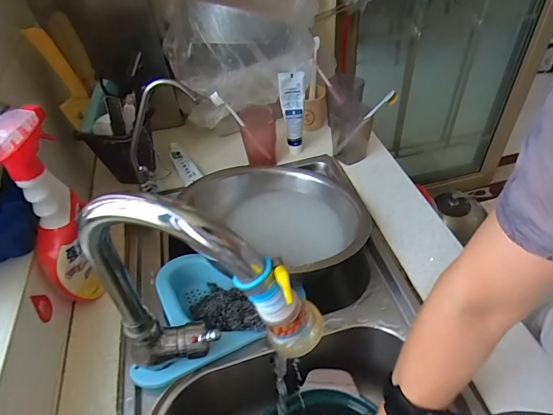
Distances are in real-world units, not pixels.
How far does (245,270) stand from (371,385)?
452 mm

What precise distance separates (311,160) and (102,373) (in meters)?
0.510

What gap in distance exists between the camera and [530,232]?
0.266 m

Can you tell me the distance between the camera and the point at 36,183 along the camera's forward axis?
452 millimetres

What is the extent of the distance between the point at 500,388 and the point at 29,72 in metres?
0.819

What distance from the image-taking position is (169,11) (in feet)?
2.790

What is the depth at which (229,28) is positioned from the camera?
0.715m

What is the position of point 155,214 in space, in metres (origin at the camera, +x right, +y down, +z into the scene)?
(-0.079, 0.004, 0.253)

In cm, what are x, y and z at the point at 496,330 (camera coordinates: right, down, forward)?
(20.1, 11.3, 33.0)

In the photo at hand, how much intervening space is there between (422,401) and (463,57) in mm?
1390

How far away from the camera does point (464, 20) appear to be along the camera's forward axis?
1.285m

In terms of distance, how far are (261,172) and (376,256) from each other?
286mm

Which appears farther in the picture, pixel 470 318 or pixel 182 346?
pixel 182 346

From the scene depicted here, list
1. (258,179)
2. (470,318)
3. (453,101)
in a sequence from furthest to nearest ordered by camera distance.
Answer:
(453,101) > (258,179) > (470,318)

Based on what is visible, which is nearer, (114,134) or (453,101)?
(114,134)

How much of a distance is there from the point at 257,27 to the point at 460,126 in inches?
47.48

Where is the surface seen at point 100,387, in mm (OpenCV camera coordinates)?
(-224, 229, 497)

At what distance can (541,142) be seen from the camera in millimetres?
255

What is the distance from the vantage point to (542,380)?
43.3 centimetres

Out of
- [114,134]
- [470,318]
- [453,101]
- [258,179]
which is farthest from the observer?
[453,101]

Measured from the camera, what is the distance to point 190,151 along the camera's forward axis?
0.833 meters

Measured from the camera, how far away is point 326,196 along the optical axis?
0.703 m
